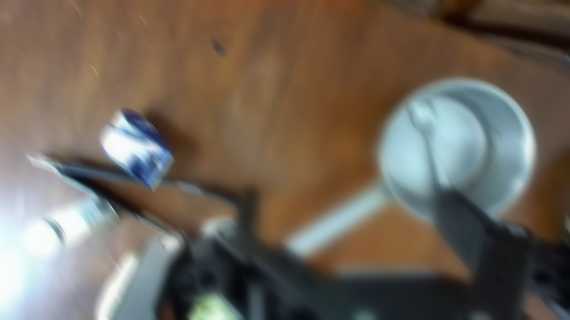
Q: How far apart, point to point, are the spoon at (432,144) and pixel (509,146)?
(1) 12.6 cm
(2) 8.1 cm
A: 2
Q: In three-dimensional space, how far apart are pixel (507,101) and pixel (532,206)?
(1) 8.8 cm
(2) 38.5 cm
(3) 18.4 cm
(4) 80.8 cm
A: 3
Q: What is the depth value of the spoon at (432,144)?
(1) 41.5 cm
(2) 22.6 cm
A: 1
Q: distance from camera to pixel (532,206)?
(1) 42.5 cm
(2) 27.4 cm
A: 1
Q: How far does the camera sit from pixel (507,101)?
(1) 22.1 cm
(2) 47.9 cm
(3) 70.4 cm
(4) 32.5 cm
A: 4
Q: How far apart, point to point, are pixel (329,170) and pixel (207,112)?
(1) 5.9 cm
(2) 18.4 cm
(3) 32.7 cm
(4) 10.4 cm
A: 2
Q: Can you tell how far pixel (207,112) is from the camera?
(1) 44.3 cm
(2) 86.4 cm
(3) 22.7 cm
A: 1
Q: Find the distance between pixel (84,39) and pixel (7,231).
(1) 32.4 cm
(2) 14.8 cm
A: 1
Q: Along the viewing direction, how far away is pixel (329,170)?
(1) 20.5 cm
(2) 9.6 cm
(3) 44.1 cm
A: 3
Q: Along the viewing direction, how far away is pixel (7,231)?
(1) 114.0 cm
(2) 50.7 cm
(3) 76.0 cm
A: 2
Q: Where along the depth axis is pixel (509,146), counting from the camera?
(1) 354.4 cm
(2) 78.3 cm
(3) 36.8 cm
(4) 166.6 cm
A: 3
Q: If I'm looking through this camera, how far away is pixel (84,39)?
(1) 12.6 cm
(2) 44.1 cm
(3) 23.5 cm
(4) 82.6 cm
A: 2
